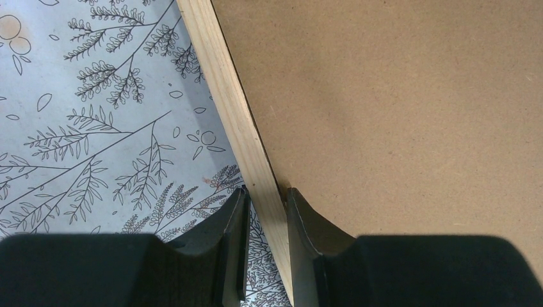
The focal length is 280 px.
Input: distance camera pixel <52, 92>
(Unit: meters)
Output: 0.144 m
Input: What's the depth to pixel <372, 252>? (Unit: meters)
Output: 0.034 m
Input: Find the depth of pixel <141, 49>. (Unit: meters)
Output: 0.145 m
Input: Work out whether pixel <173, 280> or pixel <426, 92> is the more distant one.
Output: pixel <426, 92>
Input: Range to pixel <458, 12>? (Unit: meters)
Output: 0.144 m
